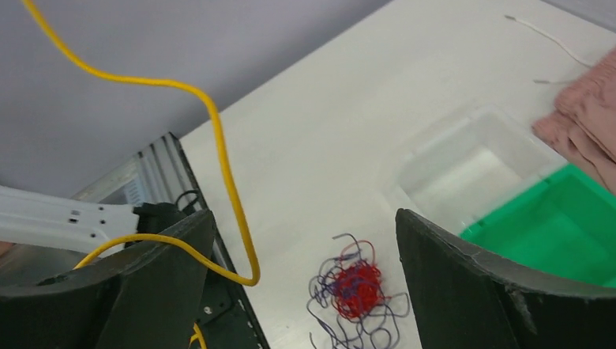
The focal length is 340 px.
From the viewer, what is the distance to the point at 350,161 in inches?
22.04

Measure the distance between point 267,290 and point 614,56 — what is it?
57.4 centimetres

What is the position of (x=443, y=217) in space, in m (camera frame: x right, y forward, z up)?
(0.187, 0.471, -0.059)

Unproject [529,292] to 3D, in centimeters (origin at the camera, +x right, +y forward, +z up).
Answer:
(4.0, 6.1, -2.1)

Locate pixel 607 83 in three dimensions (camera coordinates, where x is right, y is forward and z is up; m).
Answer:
(0.392, 0.445, 0.119)

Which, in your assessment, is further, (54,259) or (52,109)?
(54,259)

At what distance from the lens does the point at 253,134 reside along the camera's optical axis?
653 mm

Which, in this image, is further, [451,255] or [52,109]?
[52,109]

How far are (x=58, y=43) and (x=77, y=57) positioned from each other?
0.032m

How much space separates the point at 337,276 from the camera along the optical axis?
467 millimetres

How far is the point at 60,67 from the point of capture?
55.2cm

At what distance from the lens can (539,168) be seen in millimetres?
417

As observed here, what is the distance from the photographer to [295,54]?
29.79 inches

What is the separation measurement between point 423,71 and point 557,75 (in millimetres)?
200

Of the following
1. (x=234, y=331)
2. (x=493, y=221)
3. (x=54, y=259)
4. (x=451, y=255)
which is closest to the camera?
(x=451, y=255)

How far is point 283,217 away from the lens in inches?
21.45

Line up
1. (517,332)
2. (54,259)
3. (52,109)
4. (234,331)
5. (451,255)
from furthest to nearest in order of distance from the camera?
(54,259) → (52,109) → (234,331) → (451,255) → (517,332)

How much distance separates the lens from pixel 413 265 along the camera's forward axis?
125mm

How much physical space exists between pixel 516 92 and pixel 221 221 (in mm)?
519

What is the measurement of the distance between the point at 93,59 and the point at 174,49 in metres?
0.134

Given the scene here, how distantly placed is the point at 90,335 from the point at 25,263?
0.793 metres

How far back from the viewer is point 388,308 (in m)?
0.431
